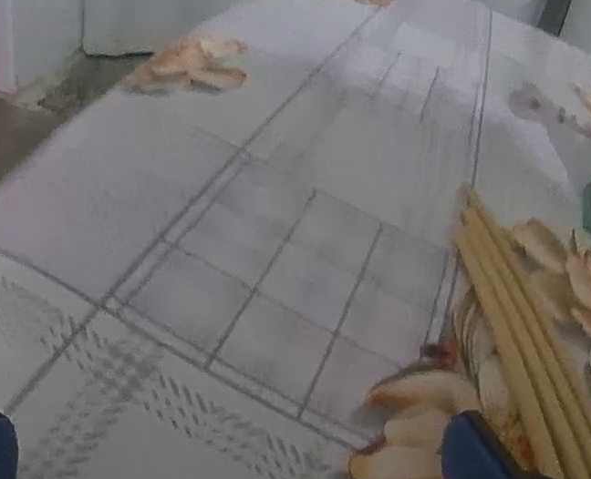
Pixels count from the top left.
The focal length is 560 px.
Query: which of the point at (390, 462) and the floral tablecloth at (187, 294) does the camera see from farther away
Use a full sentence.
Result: Between the floral tablecloth at (187, 294) and the point at (390, 462), the one that lies farther from the camera is the floral tablecloth at (187, 294).
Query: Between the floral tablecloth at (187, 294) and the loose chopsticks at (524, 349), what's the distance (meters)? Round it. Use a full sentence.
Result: Measured point to point, the floral tablecloth at (187, 294) and the loose chopsticks at (524, 349) are 0.12 meters apart.
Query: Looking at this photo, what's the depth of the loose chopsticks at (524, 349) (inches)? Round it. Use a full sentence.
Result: Looking through the camera, the loose chopsticks at (524, 349) is about 7 inches away.
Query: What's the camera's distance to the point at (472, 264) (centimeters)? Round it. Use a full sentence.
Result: From the lens, the point at (472, 264) is about 22 centimeters away.
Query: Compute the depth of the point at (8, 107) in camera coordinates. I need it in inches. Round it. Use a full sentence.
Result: In this image, the depth of the point at (8, 107) is roughly 41 inches.
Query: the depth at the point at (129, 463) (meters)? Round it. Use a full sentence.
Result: The point at (129, 463) lies at roughly 0.13 meters from the camera.
